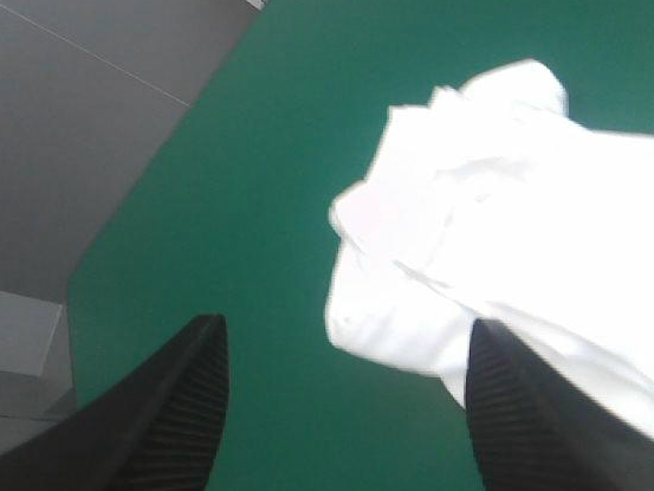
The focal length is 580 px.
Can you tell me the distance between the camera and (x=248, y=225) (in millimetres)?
477

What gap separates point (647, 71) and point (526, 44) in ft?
0.241

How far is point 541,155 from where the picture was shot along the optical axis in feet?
0.899

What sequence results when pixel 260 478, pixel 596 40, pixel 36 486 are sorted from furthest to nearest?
1. pixel 260 478
2. pixel 596 40
3. pixel 36 486

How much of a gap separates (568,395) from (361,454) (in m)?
0.253

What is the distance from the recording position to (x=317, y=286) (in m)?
0.392

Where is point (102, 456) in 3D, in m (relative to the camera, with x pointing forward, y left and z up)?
(0.073, 0.027, -0.025)

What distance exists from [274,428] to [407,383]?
0.360ft

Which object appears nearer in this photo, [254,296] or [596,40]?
[596,40]

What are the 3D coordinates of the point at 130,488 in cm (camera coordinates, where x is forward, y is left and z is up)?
(7.4, 2.4, -2.9)

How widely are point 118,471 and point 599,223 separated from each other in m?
0.230

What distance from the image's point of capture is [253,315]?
43.6cm

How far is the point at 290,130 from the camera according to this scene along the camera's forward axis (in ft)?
1.550

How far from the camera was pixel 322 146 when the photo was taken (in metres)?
0.433

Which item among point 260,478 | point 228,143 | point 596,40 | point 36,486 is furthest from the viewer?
point 228,143

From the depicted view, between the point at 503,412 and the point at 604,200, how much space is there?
0.597 feet

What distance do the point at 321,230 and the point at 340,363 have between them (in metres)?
0.096

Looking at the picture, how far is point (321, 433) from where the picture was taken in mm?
352

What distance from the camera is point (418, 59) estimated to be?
0.382 metres

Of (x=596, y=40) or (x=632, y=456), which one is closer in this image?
(x=632, y=456)

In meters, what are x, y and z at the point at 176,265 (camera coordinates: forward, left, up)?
(0.548, 0.139, -0.018)

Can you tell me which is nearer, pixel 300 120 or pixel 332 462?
pixel 332 462

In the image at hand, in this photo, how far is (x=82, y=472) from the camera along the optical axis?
69 millimetres
